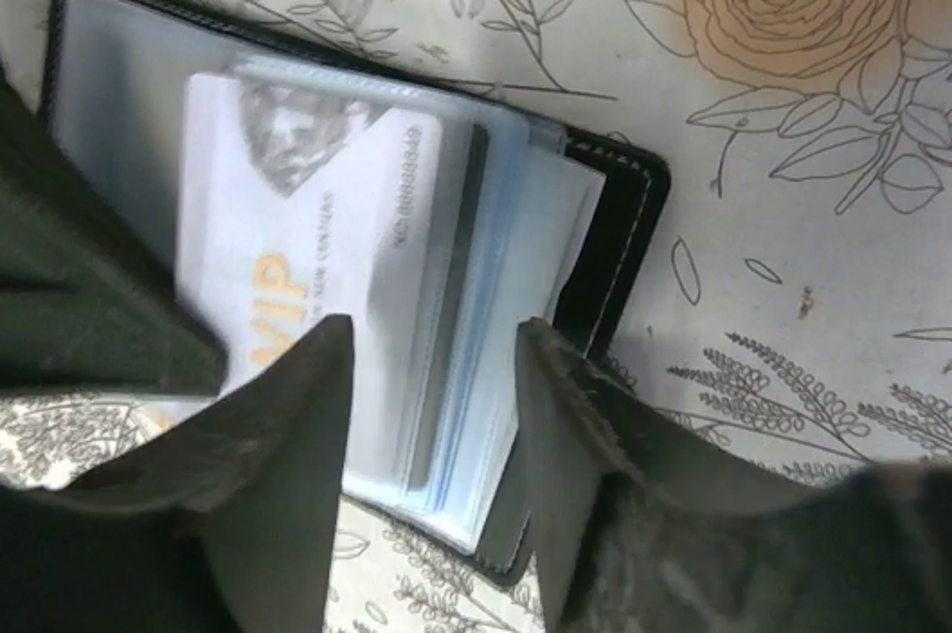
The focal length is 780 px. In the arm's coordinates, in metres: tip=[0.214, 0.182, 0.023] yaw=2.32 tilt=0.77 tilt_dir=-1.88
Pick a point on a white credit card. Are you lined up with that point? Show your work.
White credit card: at (310, 166)
Spot straight below the gripper: (464, 313)
Offset right in the image ≈ -0.030 m
Offset up in the image ≈ 0.031 m
Image right, in the arm's axes = (cos(yaw), sin(yaw)) = (cos(2.32), sin(2.32)) = (-0.681, 0.732)
Image up, in the arm's axes = (-sin(yaw), cos(yaw)) = (-0.732, -0.681)
Move = offset right × image right + offset up × image up = -0.030 × (-0.681, 0.732) + 0.031 × (-0.732, -0.681) = (-0.002, -0.043) m
Target = tip + move = (0.214, 0.182) + (-0.002, -0.043) = (0.212, 0.139) m
Length of the move = √((-0.002)² + (-0.043)²) = 0.043 m
Lined up (within 0.02 m)? 0.043 ≥ 0.02, so no
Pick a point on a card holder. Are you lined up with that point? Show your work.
Card holder: at (94, 117)
Spot straight below the gripper: (464, 313)
Offset right in the image ≈ -0.108 m
Offset up in the image ≈ 0.038 m
Image right, in the arm's axes = (cos(yaw), sin(yaw)) = (cos(2.32), sin(2.32)) = (-0.681, 0.732)
Image up, in the arm's axes = (-sin(yaw), cos(yaw)) = (-0.732, -0.681)
Move = offset right × image right + offset up × image up = -0.108 × (-0.681, 0.732) + 0.038 × (-0.732, -0.681) = (0.046, -0.105) m
Target = tip + move = (0.214, 0.182) + (0.046, -0.105) = (0.260, 0.077) m
Length of the move = √(0.046² + (-0.105)²) = 0.115 m
Lined up (within 0.02 m)? 0.115 ≥ 0.02, so no
